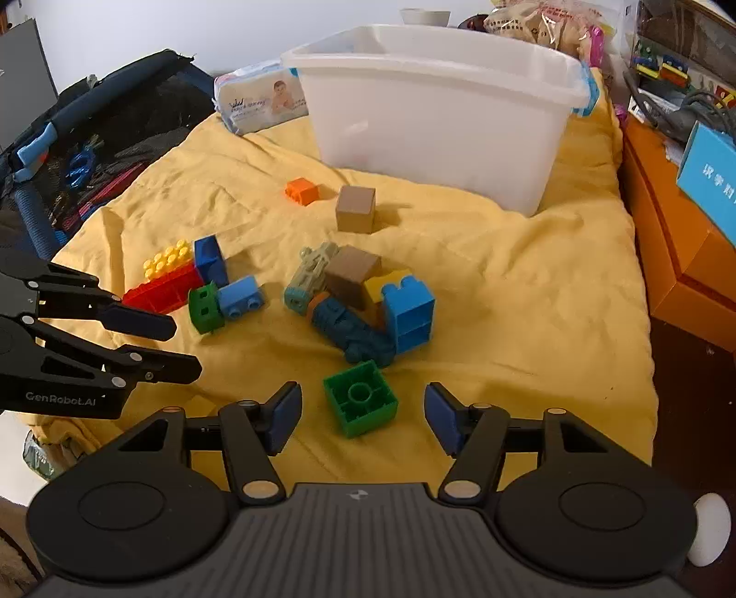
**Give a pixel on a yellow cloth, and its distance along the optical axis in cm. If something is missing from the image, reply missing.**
(529, 295), 22 centimeters

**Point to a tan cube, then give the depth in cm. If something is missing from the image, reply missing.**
(355, 208), 26 centimeters

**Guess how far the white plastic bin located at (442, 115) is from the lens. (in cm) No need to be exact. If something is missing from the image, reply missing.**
24 centimeters

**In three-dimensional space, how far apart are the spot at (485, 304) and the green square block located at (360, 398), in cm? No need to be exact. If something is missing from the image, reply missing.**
11 centimeters

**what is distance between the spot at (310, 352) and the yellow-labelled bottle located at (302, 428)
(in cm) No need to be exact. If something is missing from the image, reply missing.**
missing

